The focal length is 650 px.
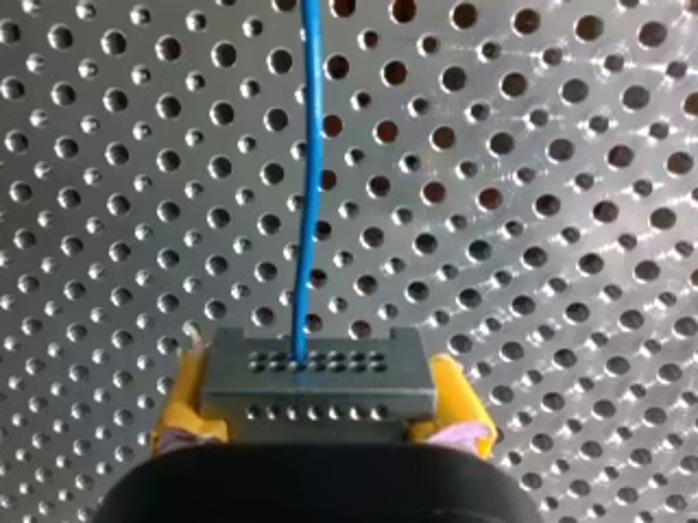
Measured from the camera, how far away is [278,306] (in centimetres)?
26.5

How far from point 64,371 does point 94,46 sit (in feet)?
0.460

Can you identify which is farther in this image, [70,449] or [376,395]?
[70,449]

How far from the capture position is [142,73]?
240mm

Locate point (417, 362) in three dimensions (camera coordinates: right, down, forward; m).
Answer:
(0.012, 0.018, 0.119)

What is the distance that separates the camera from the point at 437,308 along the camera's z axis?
26.1 centimetres

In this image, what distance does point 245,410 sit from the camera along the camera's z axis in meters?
0.113

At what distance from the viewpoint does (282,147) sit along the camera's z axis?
24.2 centimetres

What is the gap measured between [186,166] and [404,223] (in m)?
0.086

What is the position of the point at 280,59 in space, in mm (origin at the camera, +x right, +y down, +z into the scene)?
(-24, -71, 234)

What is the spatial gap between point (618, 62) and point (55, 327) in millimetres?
241

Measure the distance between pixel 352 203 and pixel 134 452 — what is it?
15.7 cm

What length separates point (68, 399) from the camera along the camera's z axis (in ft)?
0.950

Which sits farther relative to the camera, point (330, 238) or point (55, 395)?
point (55, 395)

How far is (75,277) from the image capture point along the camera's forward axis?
10.52 inches

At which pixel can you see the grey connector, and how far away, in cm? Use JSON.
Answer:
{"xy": [319, 391], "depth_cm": 11.2}

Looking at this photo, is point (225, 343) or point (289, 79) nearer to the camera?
point (225, 343)

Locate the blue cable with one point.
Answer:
(310,175)

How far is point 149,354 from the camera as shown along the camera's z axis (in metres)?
0.278
